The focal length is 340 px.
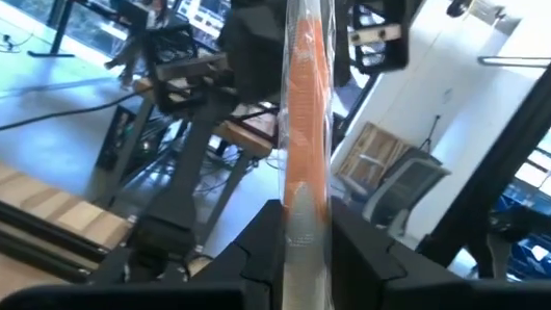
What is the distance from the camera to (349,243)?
2.95 inches

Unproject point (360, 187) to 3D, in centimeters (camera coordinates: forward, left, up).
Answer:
(239.8, -60.2, -23.3)

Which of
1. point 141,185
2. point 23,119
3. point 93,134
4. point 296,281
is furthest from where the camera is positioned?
point 93,134

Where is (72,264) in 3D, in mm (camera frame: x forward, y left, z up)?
(489, 298, -161)

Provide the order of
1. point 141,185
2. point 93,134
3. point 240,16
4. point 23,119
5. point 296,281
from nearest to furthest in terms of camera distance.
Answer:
point 296,281 → point 240,16 → point 141,185 → point 23,119 → point 93,134

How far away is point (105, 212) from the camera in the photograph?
0.655m

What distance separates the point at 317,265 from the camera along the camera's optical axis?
0.093m

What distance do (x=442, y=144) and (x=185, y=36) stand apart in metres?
4.318

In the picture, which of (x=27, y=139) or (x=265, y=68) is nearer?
(x=265, y=68)

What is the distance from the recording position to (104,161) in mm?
2264

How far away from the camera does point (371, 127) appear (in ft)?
13.716

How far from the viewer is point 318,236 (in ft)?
0.311

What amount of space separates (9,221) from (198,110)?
461 millimetres

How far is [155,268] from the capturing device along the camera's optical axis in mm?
481

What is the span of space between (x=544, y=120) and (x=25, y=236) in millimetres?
734

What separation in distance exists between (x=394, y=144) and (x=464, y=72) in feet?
3.709

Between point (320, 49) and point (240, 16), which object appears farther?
point (240, 16)

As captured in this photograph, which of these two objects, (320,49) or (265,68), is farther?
(265,68)

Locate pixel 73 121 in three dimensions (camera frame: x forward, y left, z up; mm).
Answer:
(2726, 1653, 276)

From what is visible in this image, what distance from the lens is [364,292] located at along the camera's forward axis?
67mm

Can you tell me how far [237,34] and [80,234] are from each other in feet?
1.694

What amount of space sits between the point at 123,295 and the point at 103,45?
4.556 metres

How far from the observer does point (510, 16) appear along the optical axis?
12.070 feet
